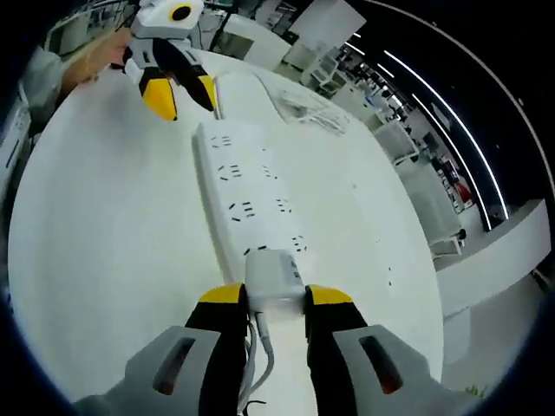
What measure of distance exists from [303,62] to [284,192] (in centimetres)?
441.7

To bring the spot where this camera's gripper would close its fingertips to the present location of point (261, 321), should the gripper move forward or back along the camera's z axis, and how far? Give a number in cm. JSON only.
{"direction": "back", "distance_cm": 3.9}

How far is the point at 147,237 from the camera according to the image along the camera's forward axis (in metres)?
0.14

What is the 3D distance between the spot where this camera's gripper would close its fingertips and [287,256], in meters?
0.02

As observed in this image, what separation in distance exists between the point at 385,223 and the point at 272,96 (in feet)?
1.40

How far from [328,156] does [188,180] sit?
305mm

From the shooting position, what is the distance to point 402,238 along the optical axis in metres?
0.44

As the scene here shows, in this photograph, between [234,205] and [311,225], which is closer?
[234,205]

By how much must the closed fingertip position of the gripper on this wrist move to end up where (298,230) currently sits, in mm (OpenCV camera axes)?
(13, -27, 78)

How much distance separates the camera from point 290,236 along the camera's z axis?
0.622 ft

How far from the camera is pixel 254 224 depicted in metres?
0.17

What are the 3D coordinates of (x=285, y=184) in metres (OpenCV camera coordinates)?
(0.013, -0.031, 0.269)

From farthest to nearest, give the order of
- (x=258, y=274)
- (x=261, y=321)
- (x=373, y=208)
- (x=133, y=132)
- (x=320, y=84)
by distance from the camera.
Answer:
(x=320, y=84), (x=373, y=208), (x=133, y=132), (x=258, y=274), (x=261, y=321)

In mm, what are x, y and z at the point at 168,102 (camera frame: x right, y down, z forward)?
(-102, -97, 130)

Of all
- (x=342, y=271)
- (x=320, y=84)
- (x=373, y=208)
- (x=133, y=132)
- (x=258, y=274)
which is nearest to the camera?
(x=258, y=274)

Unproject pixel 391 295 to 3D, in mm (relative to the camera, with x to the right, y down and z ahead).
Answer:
(238, 187, 292)

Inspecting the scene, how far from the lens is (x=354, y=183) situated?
1.311 feet

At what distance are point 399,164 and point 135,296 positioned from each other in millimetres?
2167

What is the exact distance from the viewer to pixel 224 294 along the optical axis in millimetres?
90

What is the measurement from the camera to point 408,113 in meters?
3.55

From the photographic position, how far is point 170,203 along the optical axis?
0.16 meters

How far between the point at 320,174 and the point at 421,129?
521.0 cm

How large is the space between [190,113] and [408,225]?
0.69 m

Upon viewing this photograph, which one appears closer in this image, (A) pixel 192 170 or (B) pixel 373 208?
(A) pixel 192 170

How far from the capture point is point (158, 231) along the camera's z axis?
0.476ft

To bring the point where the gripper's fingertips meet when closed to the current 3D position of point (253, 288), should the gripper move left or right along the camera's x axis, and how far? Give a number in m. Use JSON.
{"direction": "left", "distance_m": 0.025}

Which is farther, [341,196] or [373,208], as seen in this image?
[373,208]
